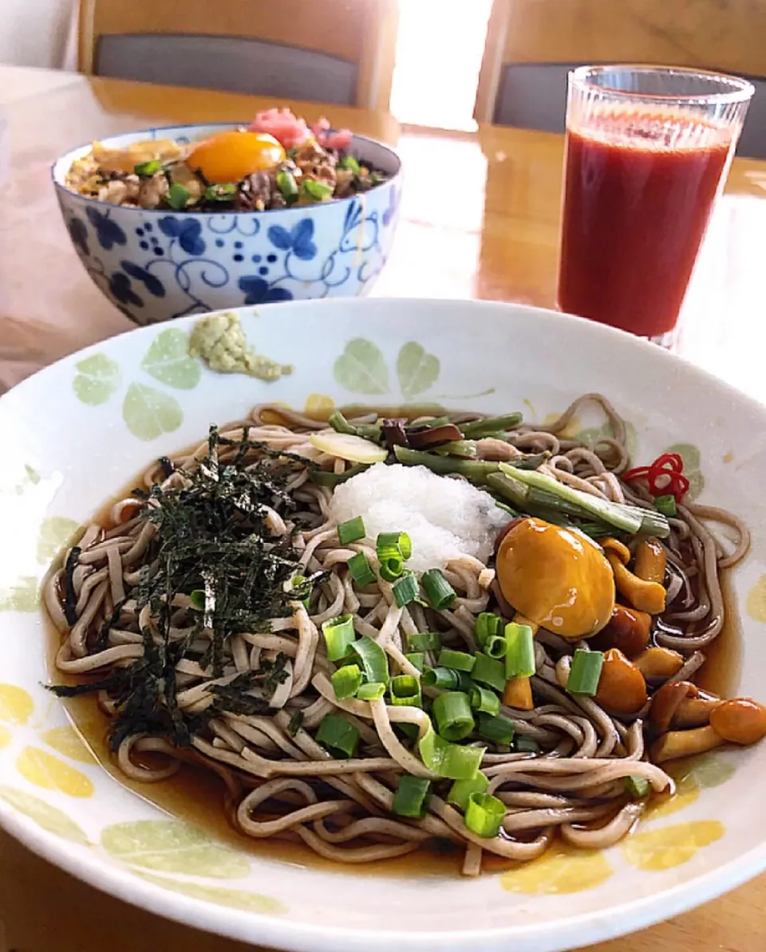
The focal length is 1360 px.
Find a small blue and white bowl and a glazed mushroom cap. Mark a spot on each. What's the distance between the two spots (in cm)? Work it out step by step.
Small blue and white bowl: at (231, 243), depth: about 48.6 cm
Glazed mushroom cap: at (555, 578), depth: about 40.3 cm
Gap across the image: about 15.4 cm
Depth gap = 48.6 - 40.3 = 8.3 cm
Straight-line distance = sqrt(gap across the image^2 + depth gap^2) = sqrt(15.4^2 + 8.3^2) = 17.5 cm
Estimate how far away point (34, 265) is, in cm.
59.7
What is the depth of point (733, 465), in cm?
44.8
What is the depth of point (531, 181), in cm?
70.0
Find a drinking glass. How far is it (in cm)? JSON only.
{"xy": [641, 187], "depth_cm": 51.6}
